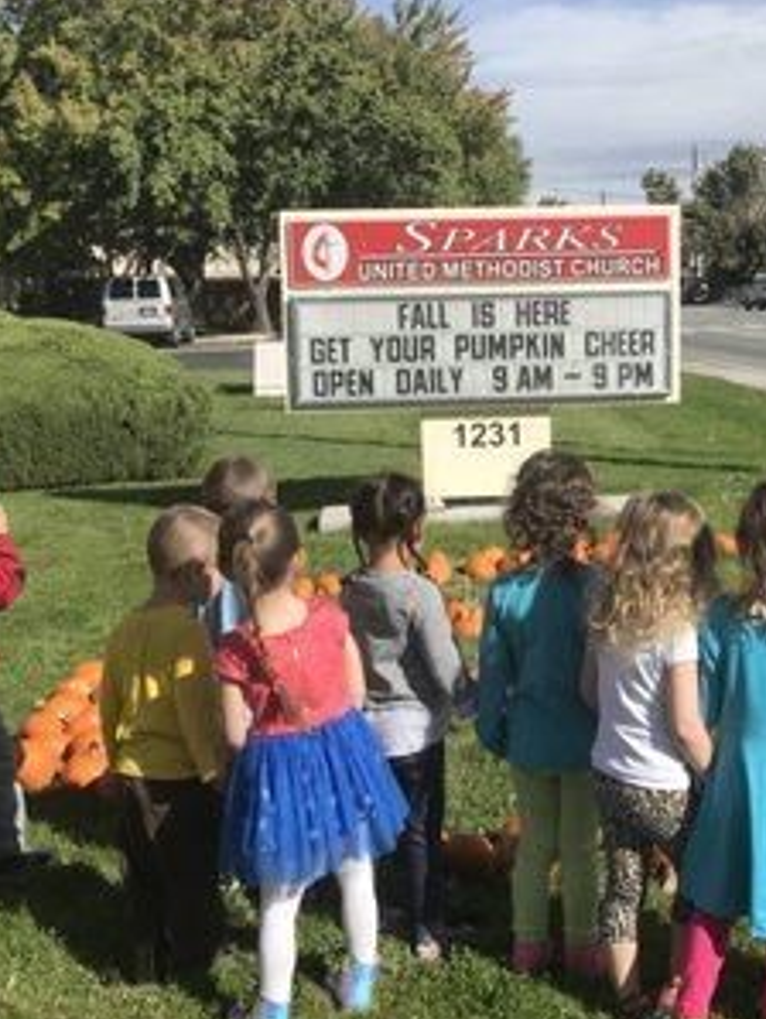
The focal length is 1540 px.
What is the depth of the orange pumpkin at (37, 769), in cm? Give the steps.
Edges: (39, 741), (39, 792)
Actual size ≈ 17.7 cm
Size in the image = 792 − 741 = 51 px
Depth = focal length × actual size / size in the image = 1540 × 17.7 / 51 = 534.5 cm
